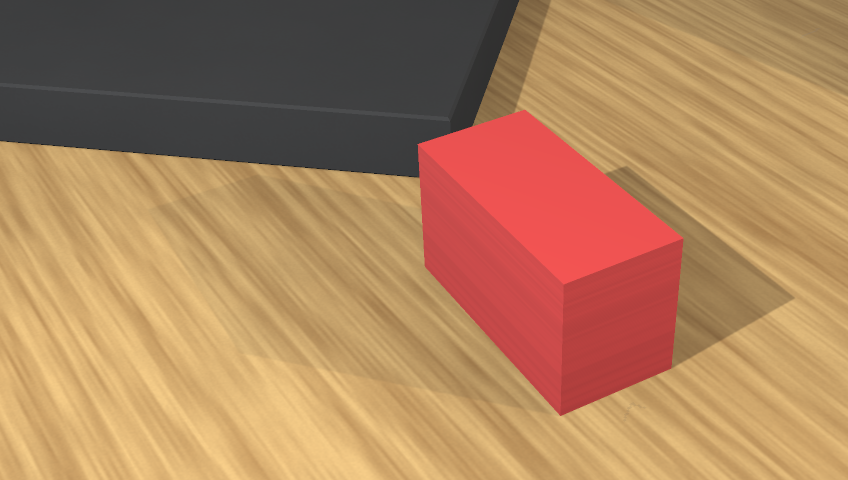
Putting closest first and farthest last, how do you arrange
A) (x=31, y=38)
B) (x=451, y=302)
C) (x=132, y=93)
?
1. (x=451, y=302)
2. (x=132, y=93)
3. (x=31, y=38)

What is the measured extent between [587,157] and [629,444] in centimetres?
11.3

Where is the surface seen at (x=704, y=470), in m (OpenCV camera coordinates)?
(0.058, 0.048, 0.262)

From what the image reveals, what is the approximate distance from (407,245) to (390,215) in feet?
0.048

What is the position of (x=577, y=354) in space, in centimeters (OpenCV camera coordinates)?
(3.3, 2.4, 26.9)

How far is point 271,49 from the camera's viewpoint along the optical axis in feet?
1.242

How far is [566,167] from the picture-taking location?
0.951 feet

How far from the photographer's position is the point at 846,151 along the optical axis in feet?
1.171

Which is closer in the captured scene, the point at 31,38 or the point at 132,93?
the point at 132,93

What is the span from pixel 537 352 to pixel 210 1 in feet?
0.623

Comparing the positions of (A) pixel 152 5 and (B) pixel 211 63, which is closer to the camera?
(B) pixel 211 63

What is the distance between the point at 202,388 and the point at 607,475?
0.094m

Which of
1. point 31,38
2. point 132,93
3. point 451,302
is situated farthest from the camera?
point 31,38

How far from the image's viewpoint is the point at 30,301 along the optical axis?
319 millimetres

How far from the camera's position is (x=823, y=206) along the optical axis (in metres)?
0.336

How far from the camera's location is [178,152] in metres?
0.369

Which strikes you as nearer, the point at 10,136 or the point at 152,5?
the point at 10,136

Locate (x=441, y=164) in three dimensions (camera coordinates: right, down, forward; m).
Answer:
(0.004, -0.018, 0.293)

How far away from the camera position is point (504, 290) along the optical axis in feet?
0.927

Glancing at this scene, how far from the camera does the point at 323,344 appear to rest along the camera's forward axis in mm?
300

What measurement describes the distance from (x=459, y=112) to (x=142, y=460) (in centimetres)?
13.6

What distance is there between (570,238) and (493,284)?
0.027 meters

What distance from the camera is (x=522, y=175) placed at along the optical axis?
28.8 centimetres
